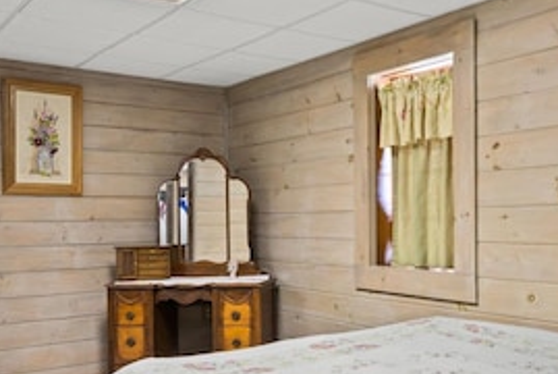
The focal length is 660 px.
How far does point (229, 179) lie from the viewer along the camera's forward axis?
15.7ft

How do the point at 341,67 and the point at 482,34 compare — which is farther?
the point at 341,67

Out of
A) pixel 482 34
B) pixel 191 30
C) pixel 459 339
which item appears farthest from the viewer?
pixel 191 30

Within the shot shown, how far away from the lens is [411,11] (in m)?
3.33

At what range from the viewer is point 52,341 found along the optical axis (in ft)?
15.2

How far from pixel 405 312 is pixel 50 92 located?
279 cm

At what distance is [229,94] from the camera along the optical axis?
532cm

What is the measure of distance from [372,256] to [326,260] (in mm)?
455

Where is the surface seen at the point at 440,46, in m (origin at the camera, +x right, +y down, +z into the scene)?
(0.84, -0.72, 3.39)

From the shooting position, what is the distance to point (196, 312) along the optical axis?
5.09 metres

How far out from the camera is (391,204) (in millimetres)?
3874

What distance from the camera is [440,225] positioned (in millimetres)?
3511

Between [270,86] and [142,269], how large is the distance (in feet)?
5.14

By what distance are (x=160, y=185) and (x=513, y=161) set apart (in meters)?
2.83

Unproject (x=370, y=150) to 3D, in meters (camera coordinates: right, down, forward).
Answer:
(0.55, -0.21, 3.92)

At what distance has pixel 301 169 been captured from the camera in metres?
4.51

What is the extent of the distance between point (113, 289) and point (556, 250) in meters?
2.77

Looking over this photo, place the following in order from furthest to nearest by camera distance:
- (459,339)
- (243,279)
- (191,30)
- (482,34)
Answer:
(243,279), (191,30), (482,34), (459,339)

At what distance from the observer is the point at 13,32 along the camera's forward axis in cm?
386

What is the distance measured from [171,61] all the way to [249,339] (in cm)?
189

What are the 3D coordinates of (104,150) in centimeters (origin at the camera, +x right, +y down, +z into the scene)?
(-121, -25, 486)

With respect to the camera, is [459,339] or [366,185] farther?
[366,185]

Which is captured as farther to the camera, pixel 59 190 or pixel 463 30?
pixel 59 190
